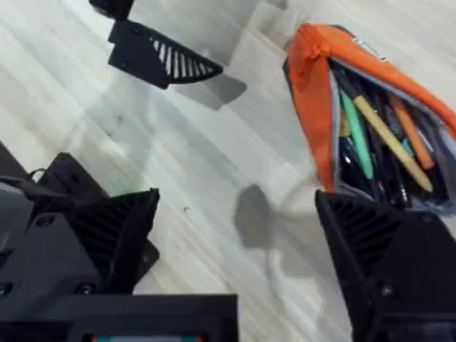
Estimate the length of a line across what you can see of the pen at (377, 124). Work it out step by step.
Real size ≈ 14.3 cm
Edges: (336, 72), (431, 191)
Apparent size = sqrt((431 - 336)^2 + (191 - 72)^2) = 152 px
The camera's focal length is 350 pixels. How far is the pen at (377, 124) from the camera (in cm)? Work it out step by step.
Depth = focal length * real size / apparent size = 350 * 14.3 / 152 = 32.9 cm
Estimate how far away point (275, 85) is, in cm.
40.6
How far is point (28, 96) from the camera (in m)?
0.513
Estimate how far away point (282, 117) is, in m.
0.404
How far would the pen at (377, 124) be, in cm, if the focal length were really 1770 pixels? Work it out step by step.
Depth = focal length * real size / apparent size = 1770 * 14.3 / 152 = 166.5 cm
